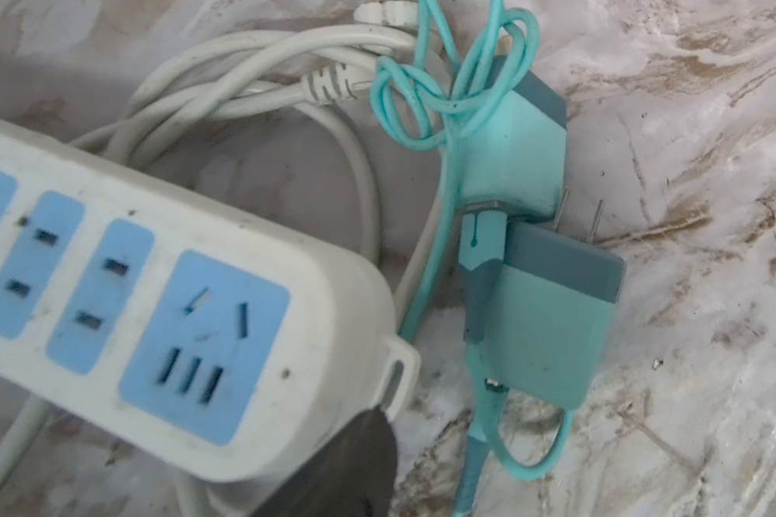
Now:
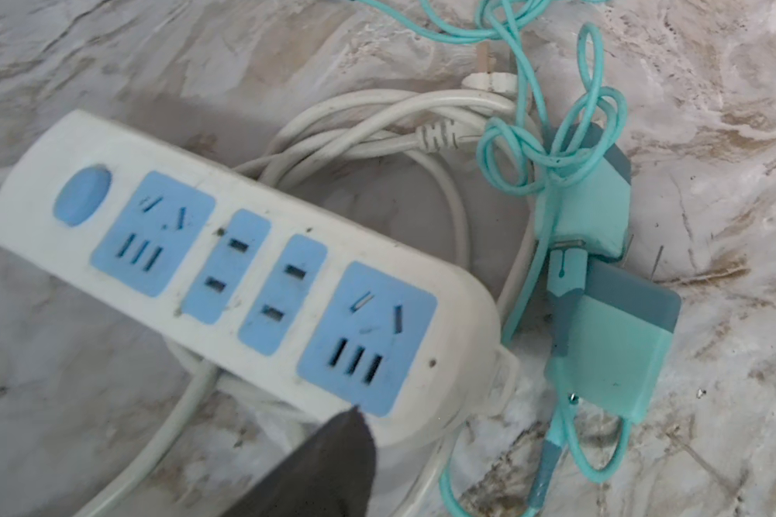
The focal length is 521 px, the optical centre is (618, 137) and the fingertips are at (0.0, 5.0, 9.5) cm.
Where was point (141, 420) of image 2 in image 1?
out of view
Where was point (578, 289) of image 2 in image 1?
[495, 259]
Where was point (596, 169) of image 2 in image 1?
[501, 112]
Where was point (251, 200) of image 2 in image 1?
[60, 179]
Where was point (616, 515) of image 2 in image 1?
[561, 508]
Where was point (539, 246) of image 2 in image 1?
[445, 212]
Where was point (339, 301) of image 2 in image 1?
[170, 301]
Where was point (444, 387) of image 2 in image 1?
[303, 403]
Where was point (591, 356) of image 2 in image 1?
[515, 336]
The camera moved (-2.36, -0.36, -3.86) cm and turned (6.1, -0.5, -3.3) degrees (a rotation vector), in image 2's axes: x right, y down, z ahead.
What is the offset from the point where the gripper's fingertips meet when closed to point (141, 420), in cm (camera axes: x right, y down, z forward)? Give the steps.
In image 1: out of view, so can't triangulate
Estimated depth ~ 19.4 cm
Right of the camera ~ -17.8 cm
Down from the camera ~ 9.9 cm
From the fingertips = (right, down, depth) - fingertips = (-17.8, 9.9, 19.4) - (0.0, 5.0, 9.5) = (-17.8, 4.9, 9.9) cm
Is that point where the fingertips would close? no
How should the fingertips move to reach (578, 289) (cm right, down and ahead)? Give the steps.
In image 1: (495, 259)
Lens distortion: small
Without the rotation = (495, 259) rotated by (-6.1, 0.5, 3.3) degrees = (487, 311)
Disparity in x = 487 - 578 = -91 px
Pixels from centre = 487 - 618 = -131 px
Depth = (focal length * move right - pixels from centre * move ahead) / disparity = (521 * (-2.36) - (-131) * (-3.86)) / (-91) = (-1229.56 - 505.66) / (-91) = -1735.22 / (-91) = 19.1 cm
Right of the camera ~ -1.4 cm
Down from the camera ~ 5.2 cm
From the fingertips = (right, down, depth) - fingertips = (-1.4, 5.2, 19.1) - (0.0, 5.0, 9.5) = (-1.4, 0.2, 9.6) cm
Is that point where the fingertips would close? no
